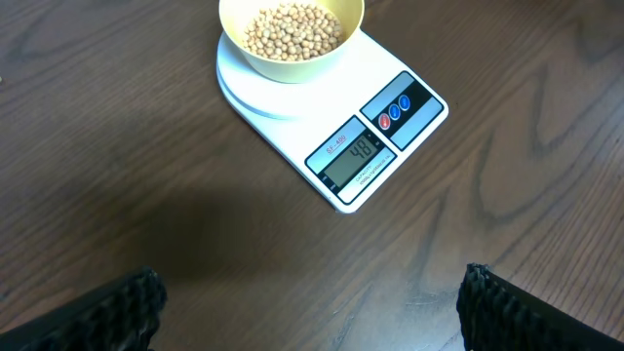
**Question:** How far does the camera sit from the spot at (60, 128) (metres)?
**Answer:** 0.306 m

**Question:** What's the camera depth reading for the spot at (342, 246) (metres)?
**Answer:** 0.273 m

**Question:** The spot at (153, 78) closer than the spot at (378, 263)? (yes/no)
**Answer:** No

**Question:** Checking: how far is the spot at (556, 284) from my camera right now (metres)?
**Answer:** 0.266 m

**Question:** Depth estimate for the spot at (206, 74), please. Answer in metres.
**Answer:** 0.331 m

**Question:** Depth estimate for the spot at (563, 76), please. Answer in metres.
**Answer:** 0.341 m

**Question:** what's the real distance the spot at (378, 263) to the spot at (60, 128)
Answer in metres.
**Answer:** 0.328 m

